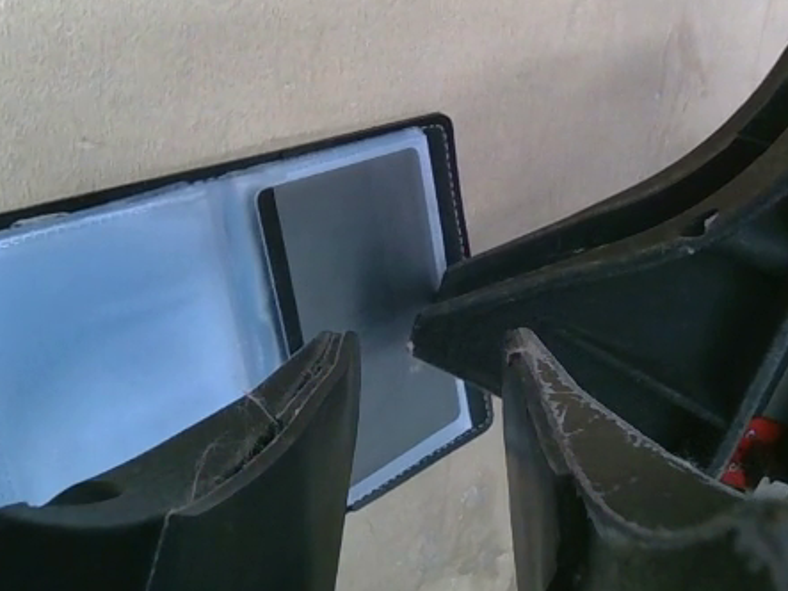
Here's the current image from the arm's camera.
Prompt: does the card holder at (40, 333) fall within 13 cm of gripper tips
Yes or no?
Response: Yes

